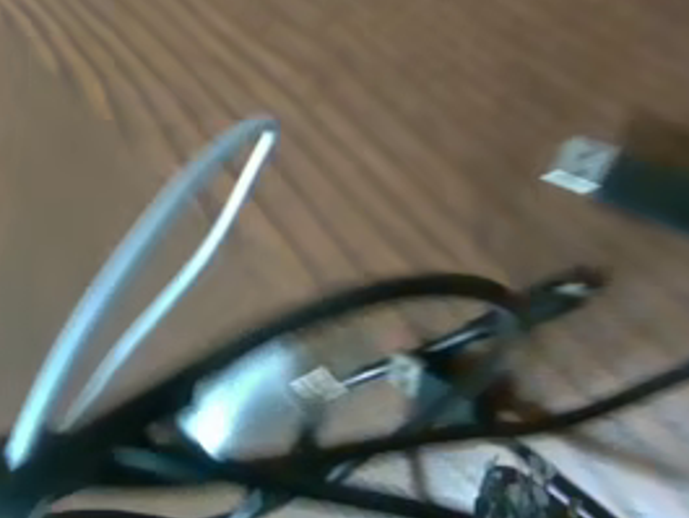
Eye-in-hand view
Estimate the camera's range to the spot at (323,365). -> Its depth is about 0.298 meters.
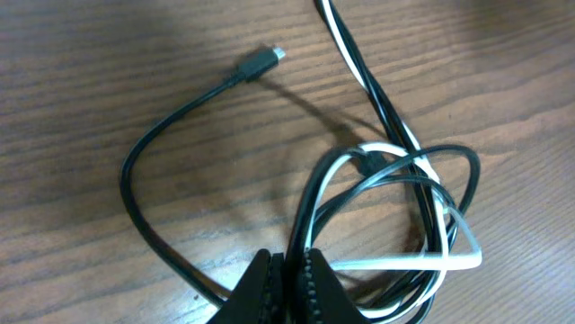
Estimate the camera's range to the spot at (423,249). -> Its depth is about 0.185 meters.
